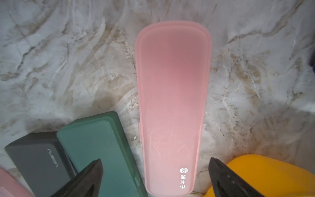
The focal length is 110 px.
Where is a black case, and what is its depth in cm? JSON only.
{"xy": [38, 162], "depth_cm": 14.3}
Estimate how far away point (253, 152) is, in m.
0.16
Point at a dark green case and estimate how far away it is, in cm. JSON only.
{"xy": [98, 139], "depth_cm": 13.2}
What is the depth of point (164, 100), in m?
0.12
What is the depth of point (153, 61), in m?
0.11
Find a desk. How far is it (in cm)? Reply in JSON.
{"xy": [51, 59], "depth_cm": 12.7}
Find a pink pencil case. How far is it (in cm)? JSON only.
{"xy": [171, 95], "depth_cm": 12.3}
